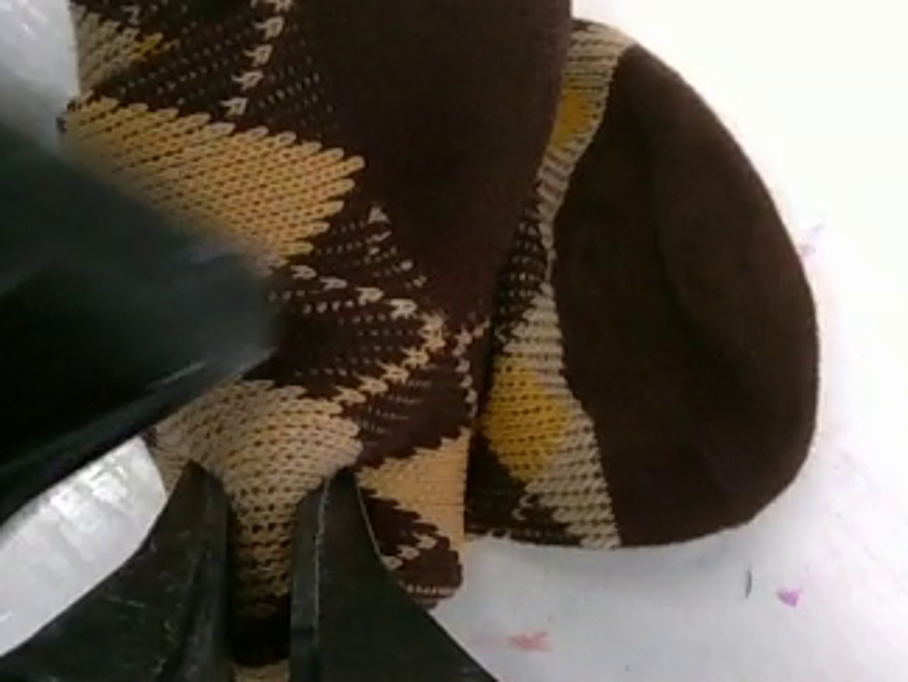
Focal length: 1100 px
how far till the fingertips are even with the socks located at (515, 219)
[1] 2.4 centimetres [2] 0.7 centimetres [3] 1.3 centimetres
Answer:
[1] 2.4 centimetres
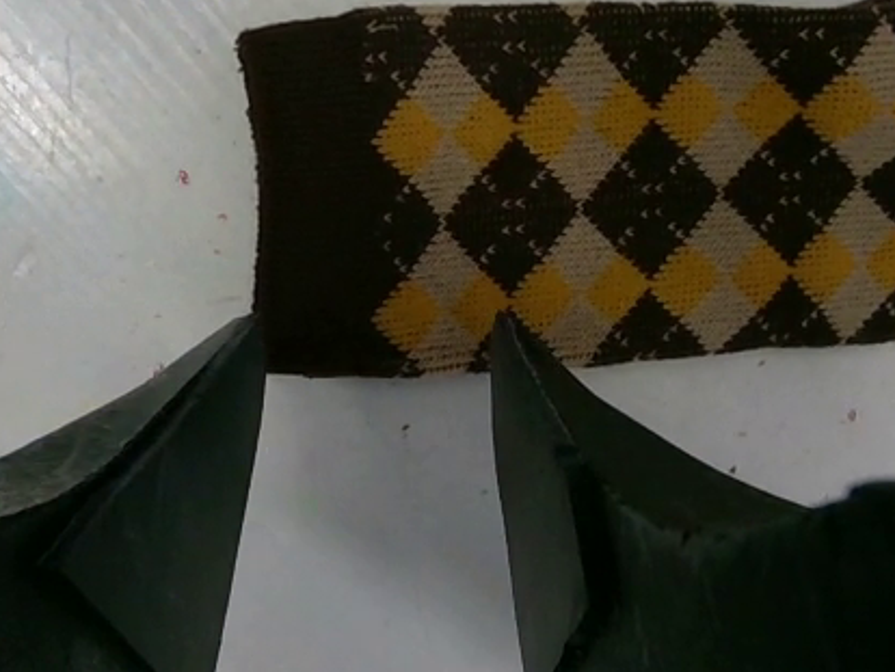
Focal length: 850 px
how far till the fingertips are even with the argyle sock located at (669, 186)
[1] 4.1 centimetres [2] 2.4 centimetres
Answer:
[1] 4.1 centimetres
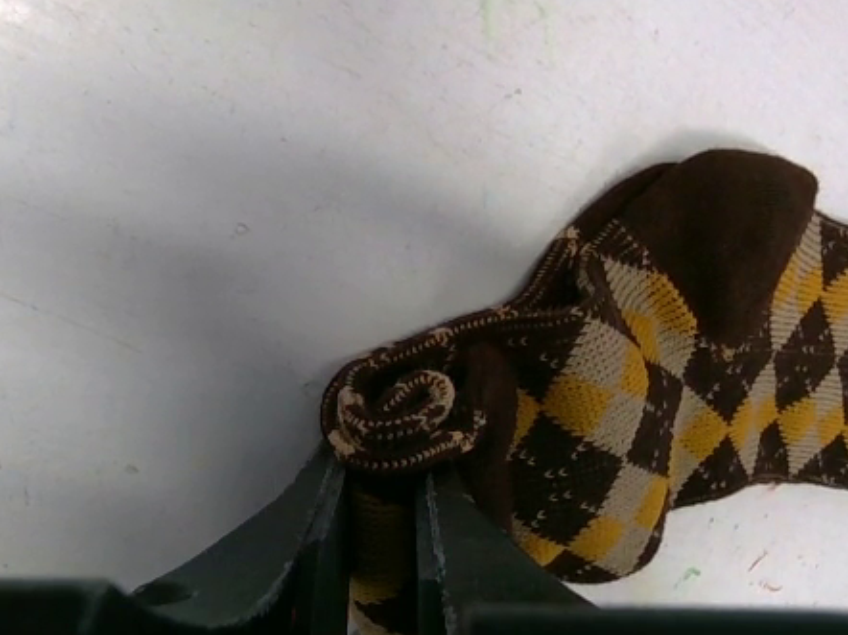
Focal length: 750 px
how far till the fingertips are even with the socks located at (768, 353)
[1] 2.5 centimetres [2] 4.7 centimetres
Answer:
[2] 4.7 centimetres
